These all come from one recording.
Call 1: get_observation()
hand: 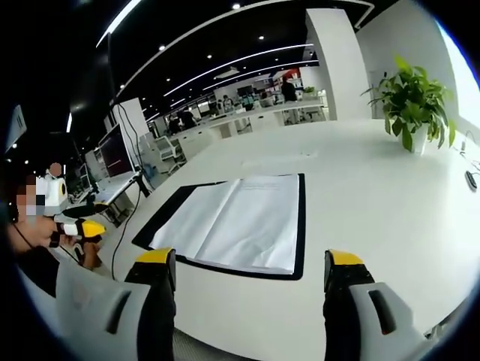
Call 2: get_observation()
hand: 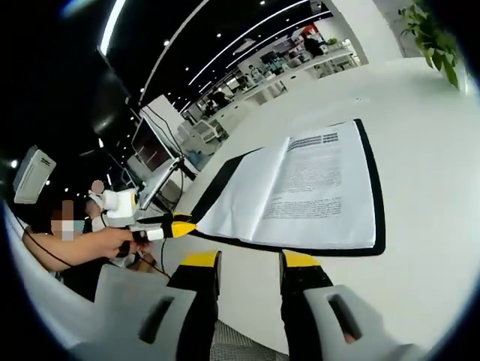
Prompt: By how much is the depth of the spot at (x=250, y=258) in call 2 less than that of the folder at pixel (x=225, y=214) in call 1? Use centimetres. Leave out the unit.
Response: 13.9

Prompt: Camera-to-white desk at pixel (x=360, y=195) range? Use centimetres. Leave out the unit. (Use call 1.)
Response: 29.9

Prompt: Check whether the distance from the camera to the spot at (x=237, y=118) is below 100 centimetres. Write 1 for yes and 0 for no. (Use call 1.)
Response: 0

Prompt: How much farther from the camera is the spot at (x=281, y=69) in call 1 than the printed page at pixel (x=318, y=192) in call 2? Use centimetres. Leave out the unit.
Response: 485.9

